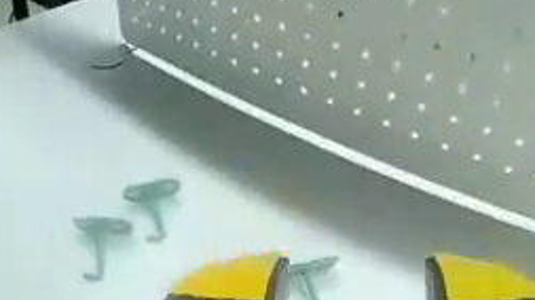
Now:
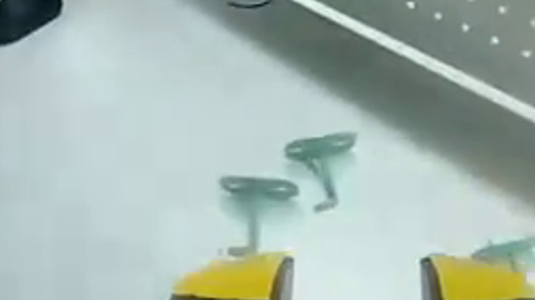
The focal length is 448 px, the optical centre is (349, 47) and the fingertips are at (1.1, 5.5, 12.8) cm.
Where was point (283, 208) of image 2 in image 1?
[123, 242]
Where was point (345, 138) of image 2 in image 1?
[172, 183]
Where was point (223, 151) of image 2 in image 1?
[79, 196]
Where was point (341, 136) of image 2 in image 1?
[168, 181]
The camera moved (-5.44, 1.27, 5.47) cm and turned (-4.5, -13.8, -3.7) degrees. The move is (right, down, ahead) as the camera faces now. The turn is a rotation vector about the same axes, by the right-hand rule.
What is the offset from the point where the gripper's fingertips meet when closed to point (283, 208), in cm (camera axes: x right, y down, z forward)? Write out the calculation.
Match in image 1: (123, 242)
Lens distortion: too large to triangulate
Estimated depth ≈ 23.9 cm
Right of the camera ≈ -3.8 cm
Down from the camera ≈ 9.1 cm
Offset = (right, down, depth) − fingertips = (-3.8, 9.1, 23.9) − (1.1, 5.5, 12.8) = (-4.9, 3.6, 11.1) cm
Is that point where the fingertips would close? no
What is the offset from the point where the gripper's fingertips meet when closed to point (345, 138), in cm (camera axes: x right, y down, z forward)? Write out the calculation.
Match in image 1: (172, 183)
Lens distortion: too large to triangulate
Estimated depth ≈ 27.3 cm
Right of the camera = (x − centre x) × depth ÷ focal length = (345 − 349) × 27.3 ÷ 448 = -0.2 cm
Down from the camera = (y − centre y) × depth ÷ focal length = (138 − 47) × 27.3 ÷ 448 = 5.5 cm
Offset = (right, down, depth) − fingertips = (-0.2, 5.5, 27.3) − (1.1, 5.5, 12.8) = (-1.3, 0.0, 14.5) cm
Is that point where the fingertips would close? no
